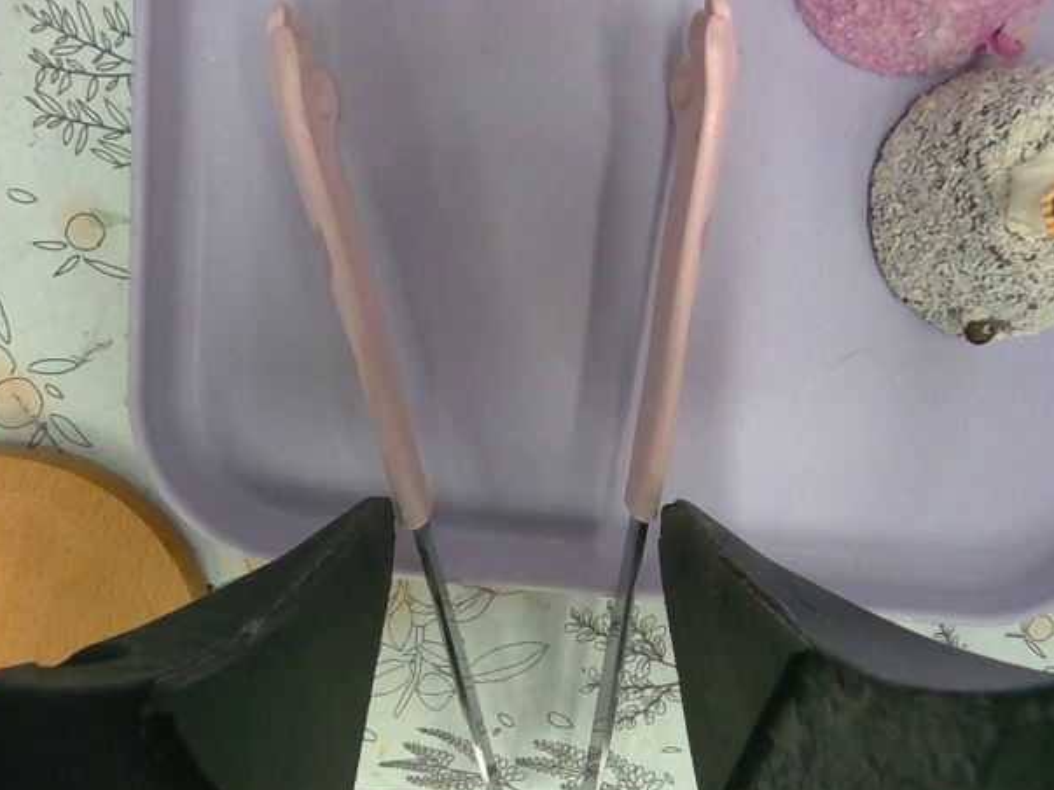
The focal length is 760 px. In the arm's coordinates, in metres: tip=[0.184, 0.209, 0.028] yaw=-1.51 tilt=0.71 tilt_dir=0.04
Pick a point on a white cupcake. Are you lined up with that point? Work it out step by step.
White cupcake: pixel (1032, 191)
Going straight down, the gripper lands at: (525, 490)
Gap right in the picture ≈ 0.089 m
Gap up in the picture ≈ 0.062 m
Picture right, in the arm's axes = (cos(yaw), sin(yaw)) = (cos(-1.51), sin(-1.51)) = (0.061, -0.998)
Picture up, in the arm's axes = (-sin(yaw), cos(yaw)) = (0.998, 0.061)
Move = gap right × picture right + gap up × picture up = 0.089 × (0.061, -0.998) + 0.062 × (0.998, 0.061) = (0.067, -0.085) m
Target = tip + move = (0.184, 0.209) + (0.067, -0.085) = (0.251, 0.124) m
Length of the move = √(0.067² + (-0.085)²) = 0.108 m
Lined up (within 0.02 m)? 0.108 ≥ 0.02, so no
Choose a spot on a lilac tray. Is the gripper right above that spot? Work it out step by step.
Lilac tray: pixel (516, 261)
Going straight down, the gripper lands at: (525, 490)
Gap right in the picture ≈ -0.002 m
Gap up in the picture ≈ 0.051 m
Picture right, in the arm's axes = (cos(yaw), sin(yaw)) = (cos(-1.51), sin(-1.51)) = (0.061, -0.998)
Picture up, in the arm's axes = (-sin(yaw), cos(yaw)) = (0.998, 0.061)
Move = gap right × picture right + gap up × picture up = -0.002 × (0.061, -0.998) + 0.051 × (0.998, 0.061) = (0.051, 0.005) m
Target = tip + move = (0.184, 0.209) + (0.051, 0.005) = (0.235, 0.214) m
Length of the move = √(0.051² + 0.005²) = 0.051 m
Lined up (within 0.02 m)? 0.051 ≥ 0.02, so no
